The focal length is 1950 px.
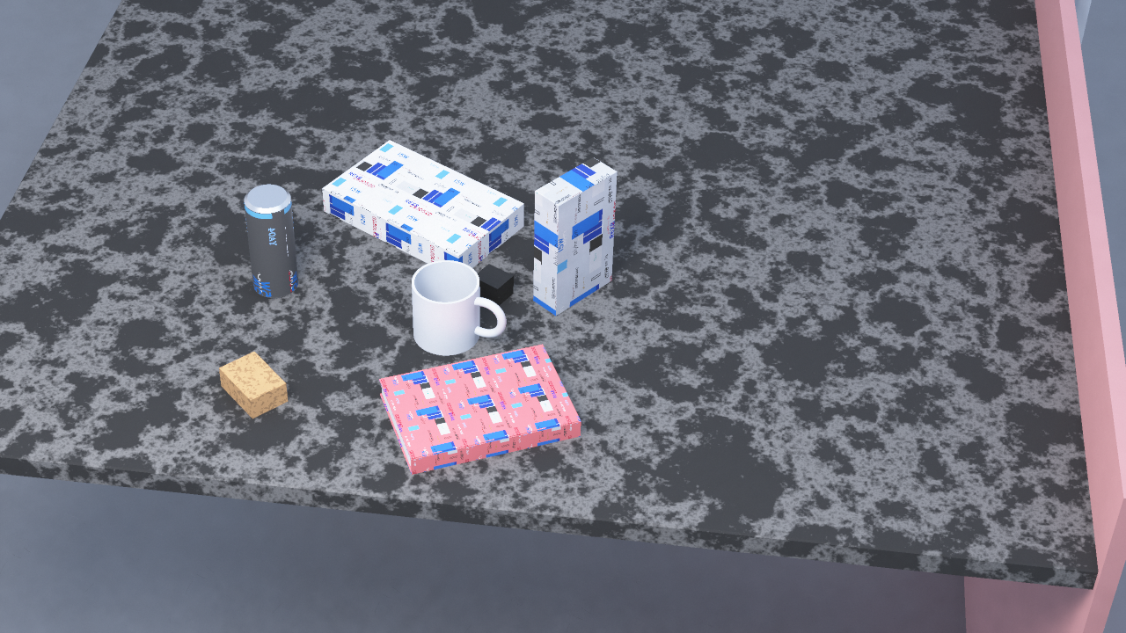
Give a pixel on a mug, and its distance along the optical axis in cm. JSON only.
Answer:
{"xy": [449, 309], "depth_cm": 218.1}

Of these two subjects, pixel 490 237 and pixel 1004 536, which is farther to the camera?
pixel 490 237

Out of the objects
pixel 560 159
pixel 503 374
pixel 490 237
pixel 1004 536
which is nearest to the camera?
pixel 1004 536

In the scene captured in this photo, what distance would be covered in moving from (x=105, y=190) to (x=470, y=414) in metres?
0.631

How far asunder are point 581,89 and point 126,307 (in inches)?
27.85

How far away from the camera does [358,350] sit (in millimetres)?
2230

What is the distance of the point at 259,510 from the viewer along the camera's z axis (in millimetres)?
3055

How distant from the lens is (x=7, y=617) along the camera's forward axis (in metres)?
2.882

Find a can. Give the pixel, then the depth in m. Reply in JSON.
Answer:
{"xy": [271, 241], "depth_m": 2.234}

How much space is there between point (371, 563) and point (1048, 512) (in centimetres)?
123.0

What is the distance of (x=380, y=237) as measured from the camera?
7.805 feet

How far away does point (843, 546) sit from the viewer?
2.022m

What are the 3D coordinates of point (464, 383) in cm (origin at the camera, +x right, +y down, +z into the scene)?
(-10.8, 7.4, 215.7)

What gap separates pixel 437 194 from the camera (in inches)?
94.15

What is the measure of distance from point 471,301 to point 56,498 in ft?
3.786

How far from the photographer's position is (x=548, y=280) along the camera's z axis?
7.406 ft

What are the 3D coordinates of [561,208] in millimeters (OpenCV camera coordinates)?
(-1, -120, 2181)

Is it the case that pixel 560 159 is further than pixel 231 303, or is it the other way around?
pixel 560 159

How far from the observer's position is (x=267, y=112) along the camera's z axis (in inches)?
101.48
